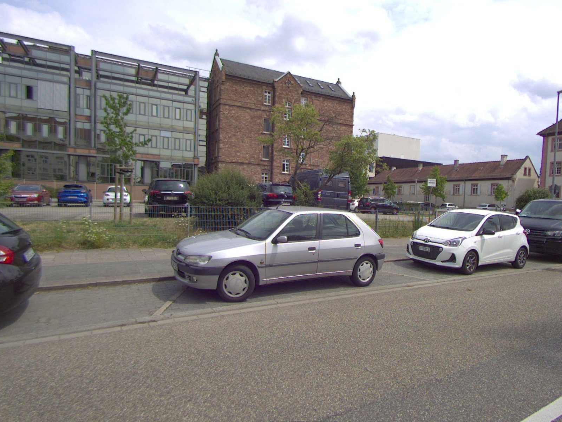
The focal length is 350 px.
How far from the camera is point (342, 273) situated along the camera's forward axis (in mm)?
7106

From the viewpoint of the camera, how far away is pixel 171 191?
47.8 ft

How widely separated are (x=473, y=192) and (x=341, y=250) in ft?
199

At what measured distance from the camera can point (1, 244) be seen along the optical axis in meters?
4.23

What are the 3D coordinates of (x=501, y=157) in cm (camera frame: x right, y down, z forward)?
(3708, -865, 5580)

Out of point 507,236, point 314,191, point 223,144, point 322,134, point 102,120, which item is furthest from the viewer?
point 223,144

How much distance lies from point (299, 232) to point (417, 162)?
72748 mm

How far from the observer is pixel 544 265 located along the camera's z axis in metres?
9.22

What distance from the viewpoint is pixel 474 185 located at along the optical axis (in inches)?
2293

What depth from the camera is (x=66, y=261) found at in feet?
23.7

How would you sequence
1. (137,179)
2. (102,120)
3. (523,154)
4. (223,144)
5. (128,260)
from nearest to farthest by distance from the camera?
1. (128,260)
2. (102,120)
3. (137,179)
4. (223,144)
5. (523,154)

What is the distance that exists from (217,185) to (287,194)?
5.48 meters

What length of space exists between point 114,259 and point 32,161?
41.4 meters

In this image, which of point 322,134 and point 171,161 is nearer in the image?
point 322,134

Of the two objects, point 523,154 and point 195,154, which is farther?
point 523,154

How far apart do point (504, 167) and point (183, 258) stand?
62.1 m

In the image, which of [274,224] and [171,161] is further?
[171,161]

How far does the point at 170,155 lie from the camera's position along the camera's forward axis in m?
46.1

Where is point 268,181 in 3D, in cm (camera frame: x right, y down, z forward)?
(-176, -428, 5215)

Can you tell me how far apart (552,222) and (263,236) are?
999cm

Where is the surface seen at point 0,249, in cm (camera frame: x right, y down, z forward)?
(-320, 42, 418)

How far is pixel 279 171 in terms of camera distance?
52.2 meters

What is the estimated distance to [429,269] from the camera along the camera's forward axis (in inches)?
319
